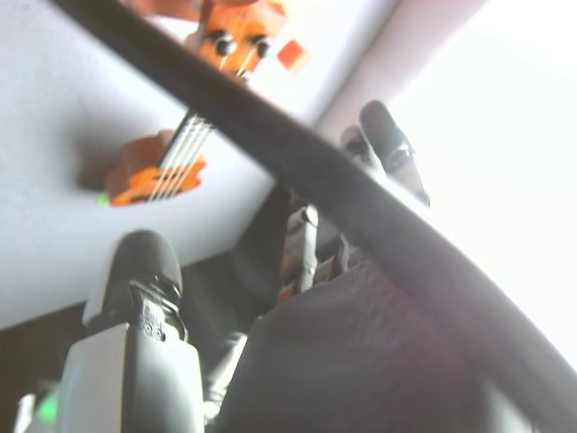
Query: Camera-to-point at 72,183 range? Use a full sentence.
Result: The picture puts the point at 72,183 at a depth of 13.6 inches.
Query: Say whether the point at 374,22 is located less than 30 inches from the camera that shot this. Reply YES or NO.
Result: YES
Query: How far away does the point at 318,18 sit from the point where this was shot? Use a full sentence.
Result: In camera coordinates, the point at 318,18 has a depth of 12.7 inches.
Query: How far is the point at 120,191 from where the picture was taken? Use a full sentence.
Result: The camera is separated from the point at 120,191 by 13.5 inches.
